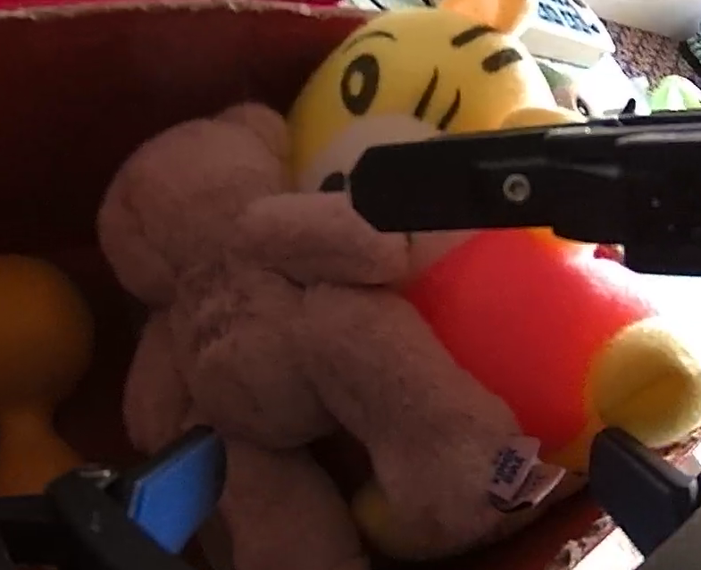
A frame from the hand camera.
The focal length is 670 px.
Which one is farther, camera-wise: the red shirt @ (489, 253) or the spot at (408, 519)? red shirt @ (489, 253)
From the camera, how far is the spot at (246, 514), in cm? Number only. 16.8
Give the depth of the spot at (155, 168) relative to the camera. [cm] Number only. 18.2
Report the depth value at the spot at (579, 287). [cm] Number only. 17.1
